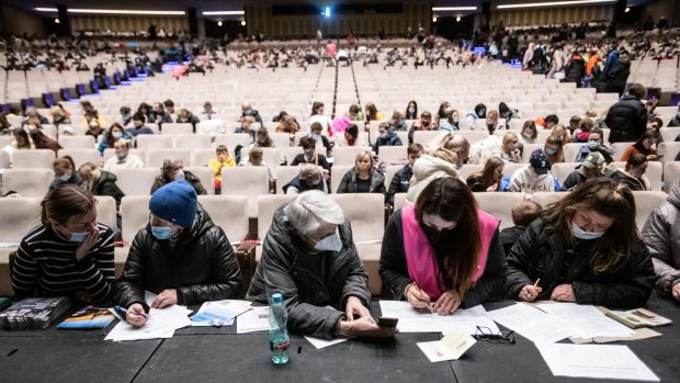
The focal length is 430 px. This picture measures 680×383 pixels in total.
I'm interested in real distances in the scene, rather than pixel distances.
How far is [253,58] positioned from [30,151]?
510 inches

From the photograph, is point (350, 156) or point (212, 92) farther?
point (212, 92)

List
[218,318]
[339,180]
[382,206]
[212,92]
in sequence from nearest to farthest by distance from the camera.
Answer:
[218,318] → [382,206] → [339,180] → [212,92]

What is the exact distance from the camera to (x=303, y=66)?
55.1ft

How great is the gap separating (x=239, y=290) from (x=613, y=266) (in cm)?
177

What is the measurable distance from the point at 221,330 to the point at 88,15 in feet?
113

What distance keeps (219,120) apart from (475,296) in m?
6.91

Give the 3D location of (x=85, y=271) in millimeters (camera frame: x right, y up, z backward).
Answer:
(-1248, -392, -2094)

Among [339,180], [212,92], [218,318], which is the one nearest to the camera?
[218,318]

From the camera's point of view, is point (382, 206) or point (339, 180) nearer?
point (382, 206)

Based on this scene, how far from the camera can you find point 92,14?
2917 centimetres

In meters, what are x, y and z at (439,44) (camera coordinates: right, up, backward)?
(5.17, 7.65, -22.28)

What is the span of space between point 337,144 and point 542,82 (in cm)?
807

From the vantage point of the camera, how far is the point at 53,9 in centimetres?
2628

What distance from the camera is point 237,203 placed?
3658 millimetres

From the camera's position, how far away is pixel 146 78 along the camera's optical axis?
1570 centimetres

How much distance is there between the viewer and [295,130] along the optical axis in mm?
7152

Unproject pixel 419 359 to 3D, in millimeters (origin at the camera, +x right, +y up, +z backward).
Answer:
(285, -601, -1533)

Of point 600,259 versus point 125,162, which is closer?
point 600,259

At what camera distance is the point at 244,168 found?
15.5 ft

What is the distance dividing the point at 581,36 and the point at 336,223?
22647 millimetres

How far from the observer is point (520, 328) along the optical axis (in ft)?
5.67

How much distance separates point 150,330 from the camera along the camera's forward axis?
173cm
